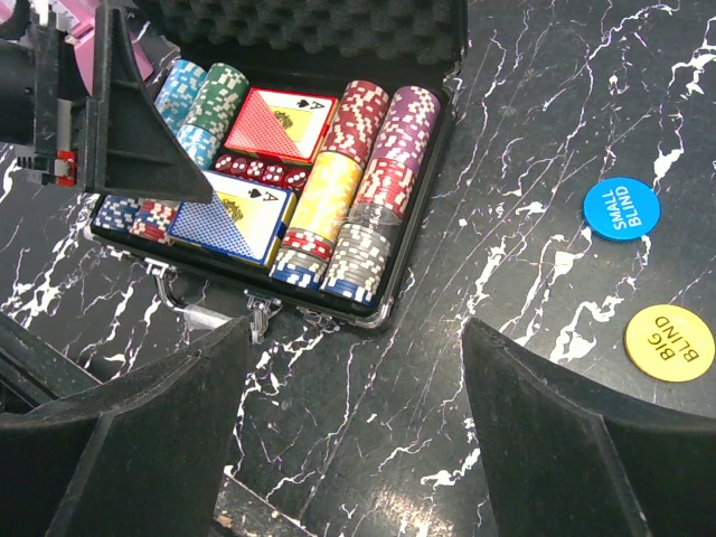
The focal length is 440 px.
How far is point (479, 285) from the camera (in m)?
0.331
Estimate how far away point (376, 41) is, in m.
0.353
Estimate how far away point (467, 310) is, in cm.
32.8
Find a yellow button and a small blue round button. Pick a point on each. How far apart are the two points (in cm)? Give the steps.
Yellow button: pixel (667, 340), depth ~ 28.4 cm
Small blue round button: pixel (622, 209), depth ~ 31.7 cm
Offset across the image ~ 9.1 cm
Depth offset = 31.7 - 28.4 = 3.3 cm
Straight-line distance = sqrt(offset across the image**2 + depth offset**2) = sqrt(9.1**2 + 3.3**2) = 9.7 cm
